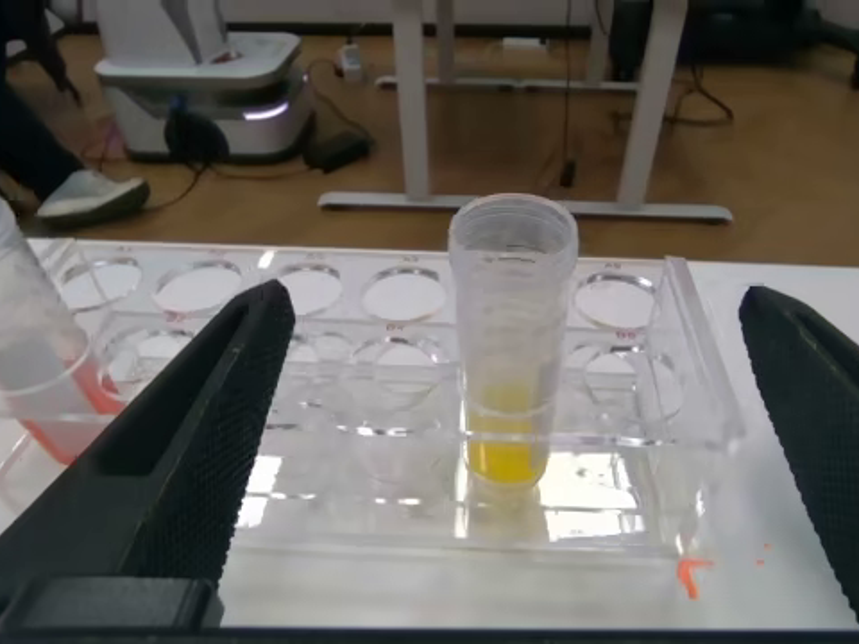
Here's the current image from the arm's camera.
Along the viewing direction, how far away is the yellow tube?
A: 14.4 cm
B: 29.0 cm
C: 3.5 cm
D: 7.1 cm
A

open gripper how much for the yellow tube?
A: 2.7 cm
B: 1.3 cm
A

